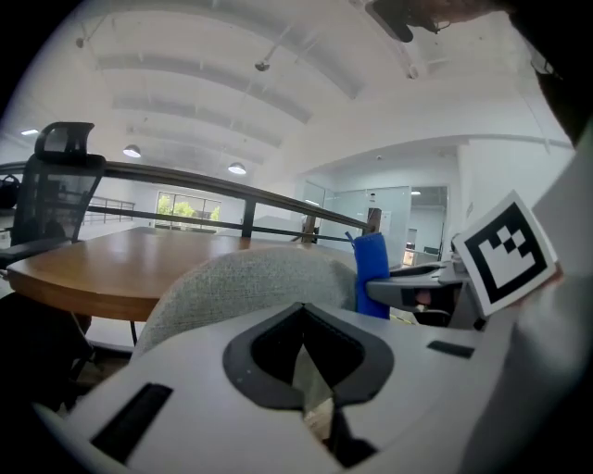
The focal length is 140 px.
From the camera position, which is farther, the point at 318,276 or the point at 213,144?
the point at 213,144

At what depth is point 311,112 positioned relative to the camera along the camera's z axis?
275.8cm

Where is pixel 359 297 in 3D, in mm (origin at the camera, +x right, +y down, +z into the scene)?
(79, 80, 166)

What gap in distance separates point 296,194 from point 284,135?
73.98 inches

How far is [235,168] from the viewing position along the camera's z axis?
330.9cm

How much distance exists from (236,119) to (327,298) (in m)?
4.515

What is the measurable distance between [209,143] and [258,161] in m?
1.802

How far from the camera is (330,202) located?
15.548ft

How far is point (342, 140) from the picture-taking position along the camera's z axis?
215.4 cm

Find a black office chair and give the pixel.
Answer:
(56,185)

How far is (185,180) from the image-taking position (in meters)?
0.536

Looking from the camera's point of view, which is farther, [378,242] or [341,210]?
[341,210]

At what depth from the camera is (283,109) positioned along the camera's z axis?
8.619 ft

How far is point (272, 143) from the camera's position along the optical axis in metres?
3.942

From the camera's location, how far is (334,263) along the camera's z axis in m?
0.187

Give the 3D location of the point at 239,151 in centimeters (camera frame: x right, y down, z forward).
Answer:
(-204.9, -292.8, 417.4)

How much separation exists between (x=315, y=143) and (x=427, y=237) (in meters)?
6.010

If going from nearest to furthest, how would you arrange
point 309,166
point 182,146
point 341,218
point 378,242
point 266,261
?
point 266,261 → point 378,242 → point 341,218 → point 309,166 → point 182,146
